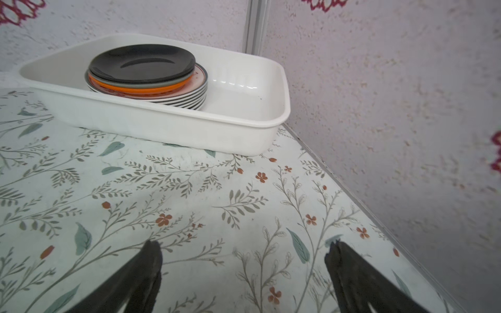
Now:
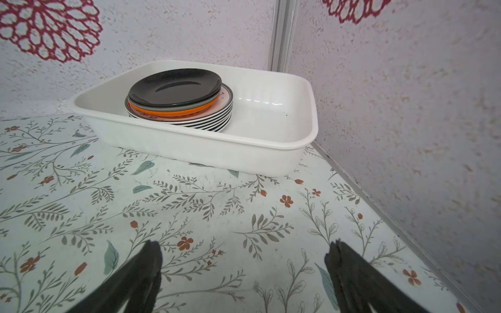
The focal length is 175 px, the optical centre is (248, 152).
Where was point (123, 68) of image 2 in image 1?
[78, 38]
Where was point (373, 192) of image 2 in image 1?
[336, 169]
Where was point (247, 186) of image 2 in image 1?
[224, 165]
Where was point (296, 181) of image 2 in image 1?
[270, 159]
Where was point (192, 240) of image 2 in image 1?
[170, 216]
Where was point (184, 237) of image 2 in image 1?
[162, 214]
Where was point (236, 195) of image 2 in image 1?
[214, 173]
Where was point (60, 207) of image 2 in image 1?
[13, 191]
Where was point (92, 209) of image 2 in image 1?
[54, 192]
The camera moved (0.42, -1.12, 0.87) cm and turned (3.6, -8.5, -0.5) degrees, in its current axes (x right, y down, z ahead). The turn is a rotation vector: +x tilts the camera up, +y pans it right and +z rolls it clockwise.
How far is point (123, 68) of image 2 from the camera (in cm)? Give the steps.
Match in image 1: (78, 38)
Lens distortion: small, but non-square pixels can throw off triangulation
Depth by eye ≈ 38.9 cm
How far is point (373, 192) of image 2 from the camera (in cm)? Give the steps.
Match in image 1: (336, 169)
Lens distortion: small
With the camera's turn undone = (336, 169) rotated by (-3.6, 8.5, 0.5) degrees = (372, 183)
Shift in y = 183 - 192 = -9 px, too small to triangulate
Depth by eye ≈ 29.5 cm
